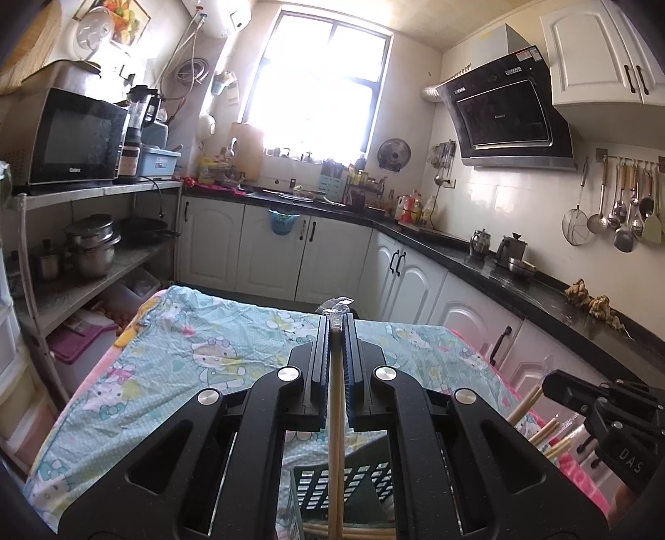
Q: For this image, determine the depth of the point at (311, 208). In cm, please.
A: ~153.3 cm.
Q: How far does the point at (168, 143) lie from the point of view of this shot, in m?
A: ~1.403 m.
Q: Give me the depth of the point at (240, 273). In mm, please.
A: ~1587 mm.
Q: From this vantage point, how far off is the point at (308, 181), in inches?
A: ~79.1 in.
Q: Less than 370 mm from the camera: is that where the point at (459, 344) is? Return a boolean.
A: False
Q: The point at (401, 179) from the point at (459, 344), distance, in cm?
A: ~181.8 cm.
